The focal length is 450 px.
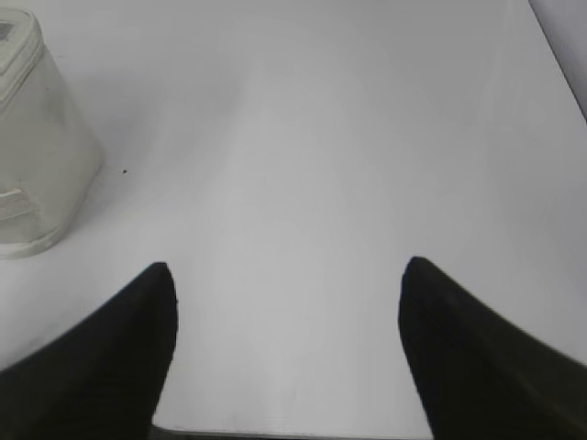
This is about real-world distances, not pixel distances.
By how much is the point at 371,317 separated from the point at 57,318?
9.19 inches

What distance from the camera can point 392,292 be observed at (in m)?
0.341

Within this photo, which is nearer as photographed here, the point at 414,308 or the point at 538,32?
the point at 414,308

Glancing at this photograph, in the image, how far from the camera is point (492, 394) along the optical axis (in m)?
0.073

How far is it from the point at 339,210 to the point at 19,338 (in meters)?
0.262

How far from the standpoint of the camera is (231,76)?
19.28 inches

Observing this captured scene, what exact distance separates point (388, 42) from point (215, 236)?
0.307 metres

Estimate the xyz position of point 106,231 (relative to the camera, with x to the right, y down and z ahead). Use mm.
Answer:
(-159, 24, 382)

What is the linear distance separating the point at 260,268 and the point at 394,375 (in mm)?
125

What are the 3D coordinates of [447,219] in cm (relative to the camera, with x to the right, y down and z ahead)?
(12.7, 1.4, 37.8)

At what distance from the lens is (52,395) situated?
6.5 centimetres

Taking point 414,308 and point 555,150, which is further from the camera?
point 555,150

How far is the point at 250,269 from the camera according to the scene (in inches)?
13.99

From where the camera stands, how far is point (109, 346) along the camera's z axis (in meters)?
0.081

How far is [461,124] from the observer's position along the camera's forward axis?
44.1 centimetres

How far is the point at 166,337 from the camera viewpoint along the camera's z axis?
0.364ft

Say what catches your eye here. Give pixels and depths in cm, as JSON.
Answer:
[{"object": "bag", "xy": [37, 165], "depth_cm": 33.1}]
